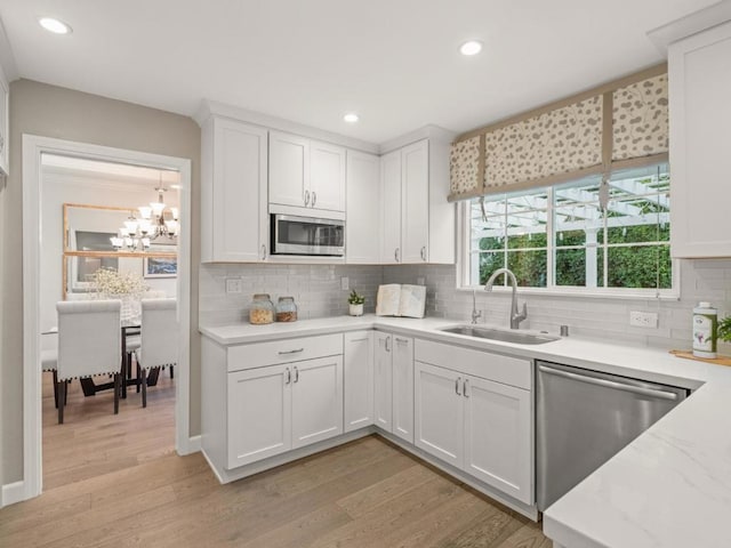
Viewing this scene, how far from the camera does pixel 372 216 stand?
3.50 metres

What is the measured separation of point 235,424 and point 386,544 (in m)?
1.10

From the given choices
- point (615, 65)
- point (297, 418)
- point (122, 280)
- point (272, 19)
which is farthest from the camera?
point (122, 280)

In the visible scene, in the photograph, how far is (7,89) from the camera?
221 centimetres

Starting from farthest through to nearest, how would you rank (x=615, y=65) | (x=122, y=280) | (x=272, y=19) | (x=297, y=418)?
(x=122, y=280) > (x=297, y=418) > (x=615, y=65) > (x=272, y=19)

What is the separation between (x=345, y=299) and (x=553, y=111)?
2.17 m

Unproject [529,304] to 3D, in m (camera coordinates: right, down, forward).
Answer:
(1.13, 0.21, 2.78)

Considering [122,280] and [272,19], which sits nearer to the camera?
[272,19]

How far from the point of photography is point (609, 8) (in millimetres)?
1681

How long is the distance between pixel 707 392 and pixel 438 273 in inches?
86.0

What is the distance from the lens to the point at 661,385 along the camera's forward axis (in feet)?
5.42

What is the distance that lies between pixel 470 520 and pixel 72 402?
151 inches

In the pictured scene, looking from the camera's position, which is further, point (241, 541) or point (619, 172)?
point (619, 172)

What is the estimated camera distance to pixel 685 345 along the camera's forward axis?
2.11 m

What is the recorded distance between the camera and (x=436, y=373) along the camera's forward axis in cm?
258

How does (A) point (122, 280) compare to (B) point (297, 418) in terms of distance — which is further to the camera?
(A) point (122, 280)

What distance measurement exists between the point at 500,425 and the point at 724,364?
1044 mm

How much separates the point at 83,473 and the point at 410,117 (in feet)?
10.6

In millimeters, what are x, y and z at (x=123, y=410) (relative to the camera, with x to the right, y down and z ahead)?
(-2230, 1260, 3711)

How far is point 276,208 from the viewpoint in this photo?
115 inches

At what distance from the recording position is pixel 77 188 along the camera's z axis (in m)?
5.16

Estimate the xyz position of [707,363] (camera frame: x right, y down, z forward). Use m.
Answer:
(1.56, 0.41, 1.83)

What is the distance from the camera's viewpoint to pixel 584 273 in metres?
2.61
